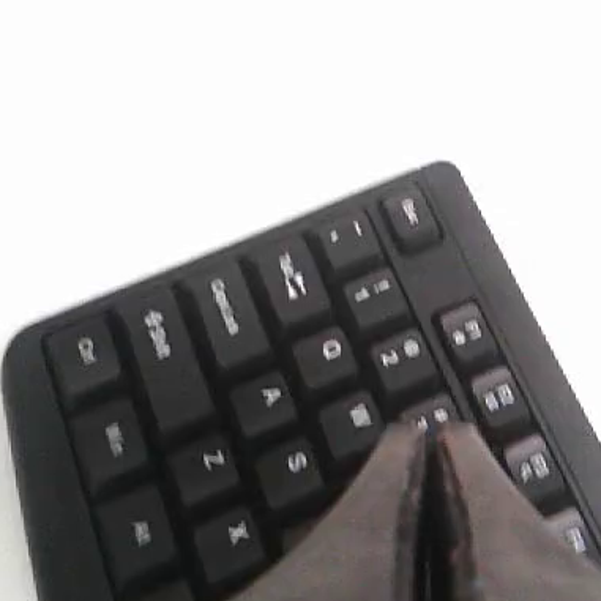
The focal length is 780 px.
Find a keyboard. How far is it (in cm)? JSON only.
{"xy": [194, 412], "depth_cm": 20.1}
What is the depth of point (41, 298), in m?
0.232
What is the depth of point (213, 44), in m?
0.263
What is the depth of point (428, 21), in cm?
26.8
